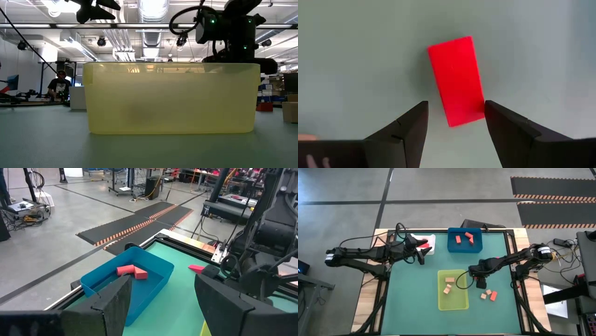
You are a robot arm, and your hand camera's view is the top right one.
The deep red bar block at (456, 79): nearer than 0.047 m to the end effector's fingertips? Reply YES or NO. YES
